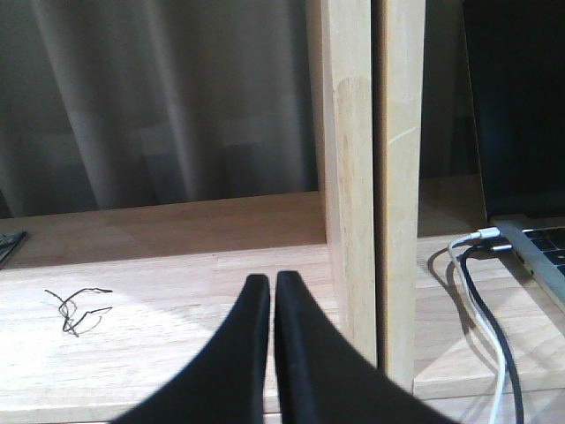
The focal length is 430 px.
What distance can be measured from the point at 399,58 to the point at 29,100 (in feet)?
1.84

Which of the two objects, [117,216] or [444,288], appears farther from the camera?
[117,216]

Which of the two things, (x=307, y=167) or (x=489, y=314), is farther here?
(x=307, y=167)

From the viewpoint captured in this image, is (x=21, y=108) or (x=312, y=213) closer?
(x=312, y=213)

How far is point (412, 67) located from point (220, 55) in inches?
16.00

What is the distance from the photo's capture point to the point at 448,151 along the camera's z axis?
1.937 ft

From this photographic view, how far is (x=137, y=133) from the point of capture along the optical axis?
61.2 centimetres

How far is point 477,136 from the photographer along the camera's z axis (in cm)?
43.3

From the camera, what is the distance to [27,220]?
1.934ft

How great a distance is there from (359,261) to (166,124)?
43.4 cm

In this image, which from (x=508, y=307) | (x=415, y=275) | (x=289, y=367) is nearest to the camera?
(x=289, y=367)

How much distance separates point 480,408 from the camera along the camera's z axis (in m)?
0.29

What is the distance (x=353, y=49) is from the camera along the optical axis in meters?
0.19

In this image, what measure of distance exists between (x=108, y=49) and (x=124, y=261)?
0.922ft

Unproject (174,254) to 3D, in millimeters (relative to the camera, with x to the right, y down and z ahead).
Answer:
(-103, 64, 461)

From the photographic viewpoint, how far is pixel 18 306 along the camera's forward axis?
411 mm

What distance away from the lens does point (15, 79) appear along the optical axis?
59.2 centimetres

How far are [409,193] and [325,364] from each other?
169mm

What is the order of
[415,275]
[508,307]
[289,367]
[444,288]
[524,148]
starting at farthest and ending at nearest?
[524,148] > [444,288] > [508,307] > [415,275] > [289,367]

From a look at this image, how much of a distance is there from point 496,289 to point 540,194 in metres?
0.13

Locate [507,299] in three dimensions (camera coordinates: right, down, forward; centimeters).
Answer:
(18.3, 8.2, 34.5)

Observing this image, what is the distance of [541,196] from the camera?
42.7 cm

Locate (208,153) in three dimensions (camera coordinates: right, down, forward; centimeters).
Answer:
(-9.0, -5.8, 62.2)
